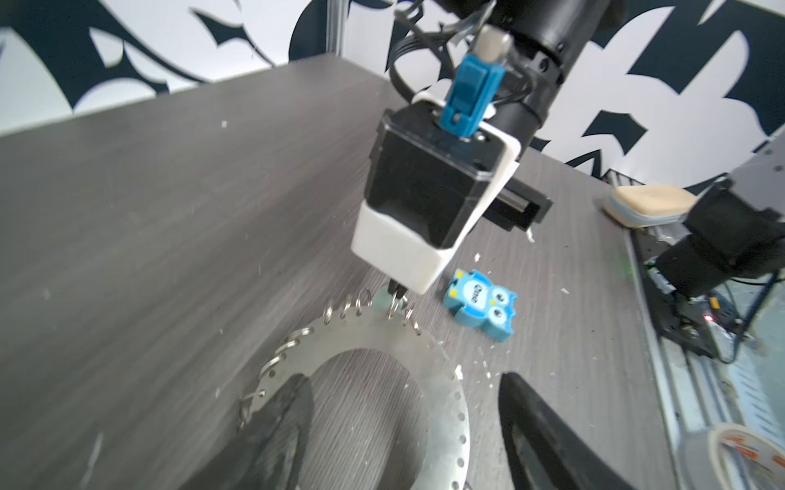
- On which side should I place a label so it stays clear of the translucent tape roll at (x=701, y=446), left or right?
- left
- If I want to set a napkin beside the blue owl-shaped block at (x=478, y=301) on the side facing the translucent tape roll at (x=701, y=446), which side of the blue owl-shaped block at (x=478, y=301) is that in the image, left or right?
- right
